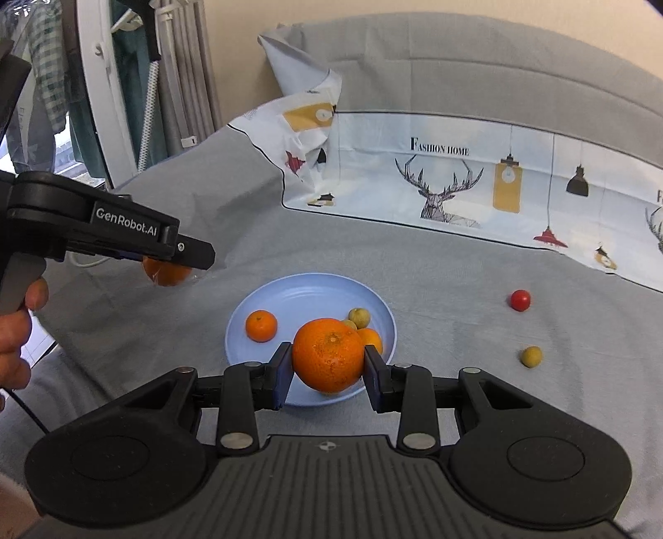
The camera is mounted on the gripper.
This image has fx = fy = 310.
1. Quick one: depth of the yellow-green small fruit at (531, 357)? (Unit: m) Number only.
0.302
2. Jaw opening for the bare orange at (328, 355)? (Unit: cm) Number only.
2.9
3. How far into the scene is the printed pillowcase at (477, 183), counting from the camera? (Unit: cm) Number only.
58.4
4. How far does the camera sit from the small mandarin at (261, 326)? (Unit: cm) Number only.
35.0
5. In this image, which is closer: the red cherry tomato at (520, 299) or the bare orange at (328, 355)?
bare orange
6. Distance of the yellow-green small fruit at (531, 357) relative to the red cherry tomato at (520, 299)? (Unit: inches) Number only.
3.9
